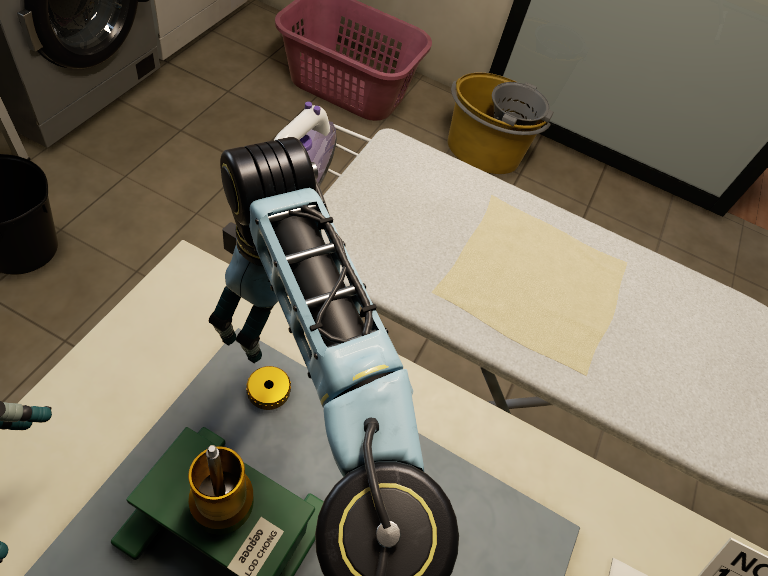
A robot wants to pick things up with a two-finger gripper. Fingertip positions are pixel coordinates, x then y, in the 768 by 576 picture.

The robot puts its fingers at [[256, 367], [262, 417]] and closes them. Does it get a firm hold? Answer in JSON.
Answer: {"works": true}

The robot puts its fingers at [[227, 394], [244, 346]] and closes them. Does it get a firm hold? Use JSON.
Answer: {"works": false, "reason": "misses"}

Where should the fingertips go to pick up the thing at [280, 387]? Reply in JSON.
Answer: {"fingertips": [[239, 390], [297, 389]]}

